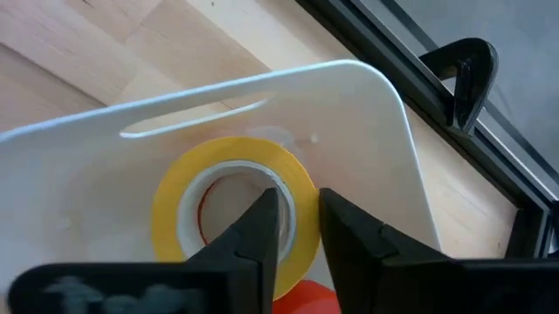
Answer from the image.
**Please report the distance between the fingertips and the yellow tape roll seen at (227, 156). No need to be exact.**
About 35 mm.

